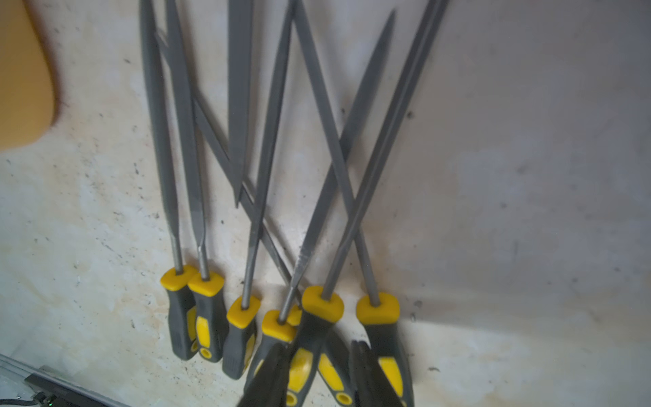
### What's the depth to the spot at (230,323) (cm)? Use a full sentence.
The spot at (230,323) is at a depth of 11.8 cm.

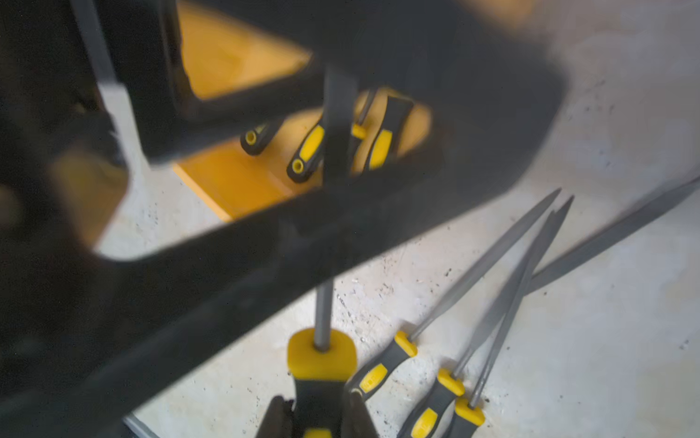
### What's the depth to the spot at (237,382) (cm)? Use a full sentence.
The spot at (237,382) is at a depth of 26.5 cm.

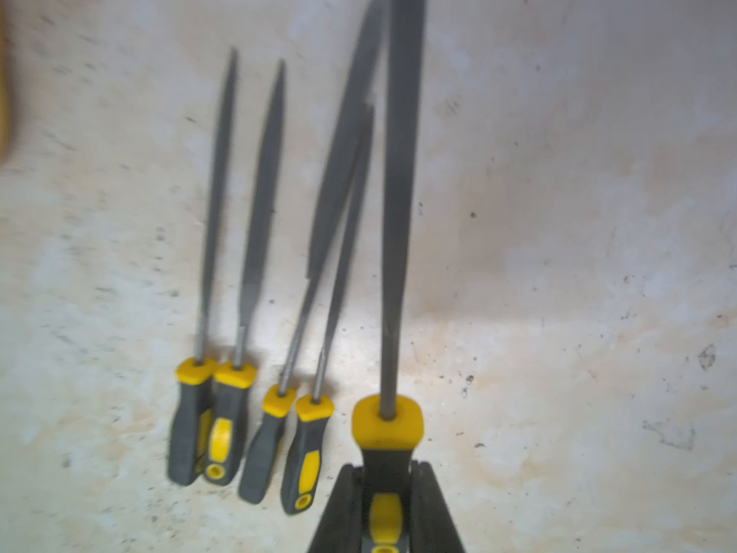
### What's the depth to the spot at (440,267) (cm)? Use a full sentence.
The spot at (440,267) is at a depth of 12.6 cm.

